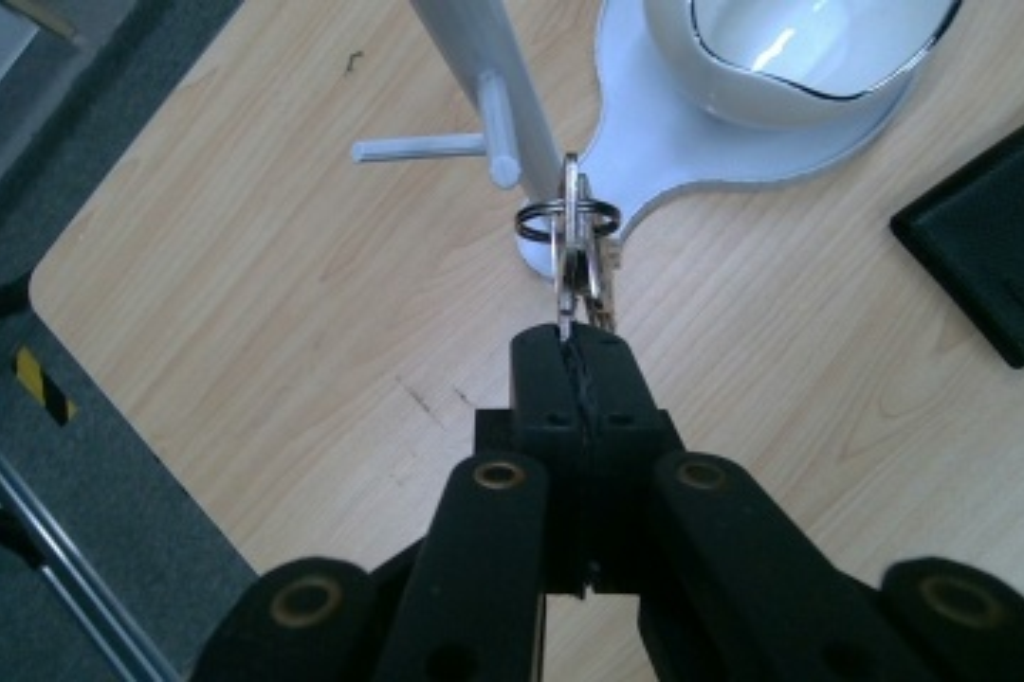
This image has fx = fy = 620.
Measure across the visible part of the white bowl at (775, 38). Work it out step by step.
Real size: about 10.2 cm
Edges: (667, 63), (917, 63)
Apparent size = 917 - 667 = 250 px
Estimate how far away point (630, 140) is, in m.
0.34
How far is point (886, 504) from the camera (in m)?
0.30
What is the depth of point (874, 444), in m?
0.31
